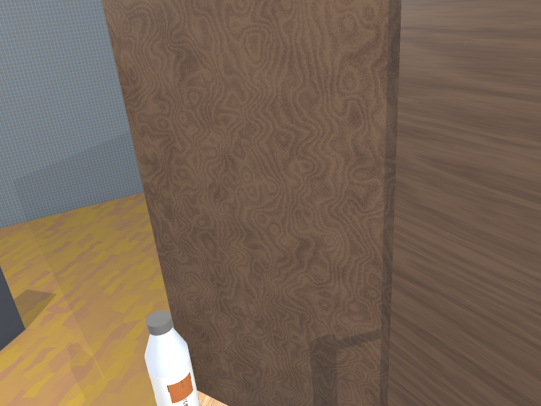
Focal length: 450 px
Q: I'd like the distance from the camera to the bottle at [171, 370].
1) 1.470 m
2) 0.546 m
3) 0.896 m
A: 2
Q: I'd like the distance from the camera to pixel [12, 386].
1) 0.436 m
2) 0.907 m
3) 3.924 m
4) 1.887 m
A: 4
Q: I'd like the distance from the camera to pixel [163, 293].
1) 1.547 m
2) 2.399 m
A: 2
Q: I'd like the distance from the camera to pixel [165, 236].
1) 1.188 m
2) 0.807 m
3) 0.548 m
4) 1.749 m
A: 3
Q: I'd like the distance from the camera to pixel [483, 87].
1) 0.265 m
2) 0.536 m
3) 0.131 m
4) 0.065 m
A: 1
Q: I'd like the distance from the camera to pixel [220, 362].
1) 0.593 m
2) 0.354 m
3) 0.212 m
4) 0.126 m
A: 1
